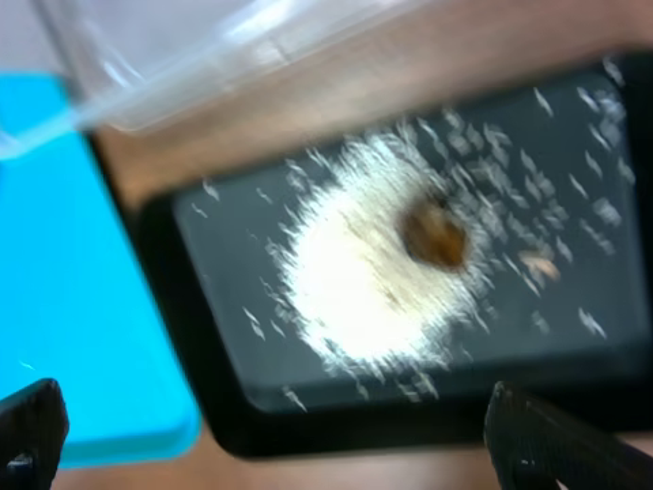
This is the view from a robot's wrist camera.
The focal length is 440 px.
Prompt: The gripper needs to line up with the black tray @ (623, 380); what side-to-side move does that take? [centimetres]
Response: 19.5 cm right.

Prompt: What's the camera's distance to the black tray? [centimetres]
Response: Approx. 24.4 cm.

